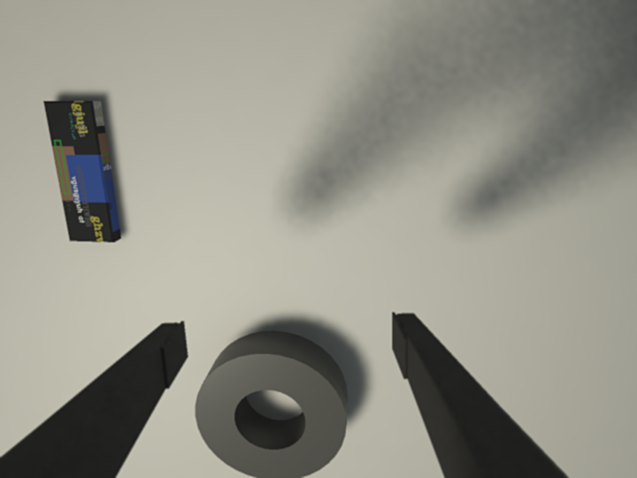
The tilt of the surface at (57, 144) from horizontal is 1 deg.
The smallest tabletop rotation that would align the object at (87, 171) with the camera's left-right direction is 90 deg.
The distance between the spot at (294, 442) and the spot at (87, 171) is 14.6 cm.
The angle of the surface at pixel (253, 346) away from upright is 0 deg.
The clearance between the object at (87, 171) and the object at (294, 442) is 6.8 cm.
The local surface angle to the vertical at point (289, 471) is 90 deg.
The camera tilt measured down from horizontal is 72 deg.
